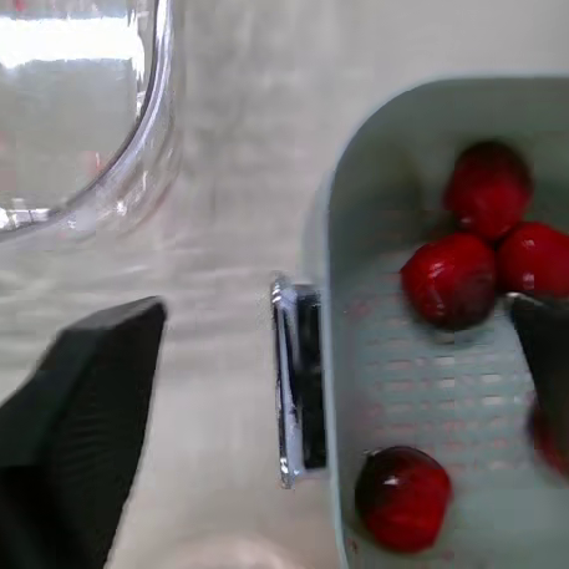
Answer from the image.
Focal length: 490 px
How much length does the chrome handle have? 40 millimetres
Can you tell how far the chrome handle is from the camera? 102 millimetres
Tell me how far into the scene the colander at <426, 410> sits, measured from the camera. 163 millimetres
